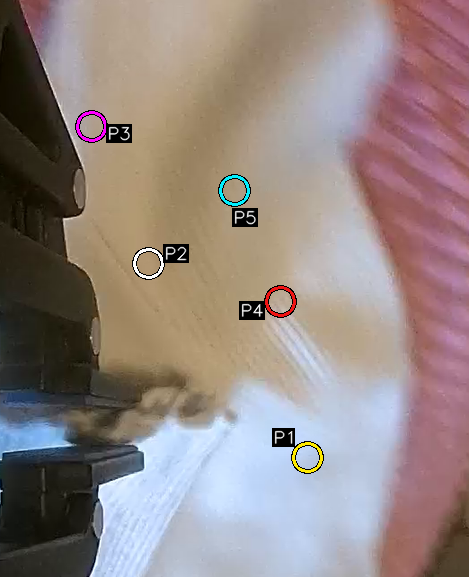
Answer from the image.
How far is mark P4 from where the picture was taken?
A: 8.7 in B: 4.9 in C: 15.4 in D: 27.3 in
A
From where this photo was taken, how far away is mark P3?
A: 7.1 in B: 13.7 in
A
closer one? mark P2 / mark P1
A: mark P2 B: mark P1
A
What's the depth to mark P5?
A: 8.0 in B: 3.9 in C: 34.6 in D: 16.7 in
A
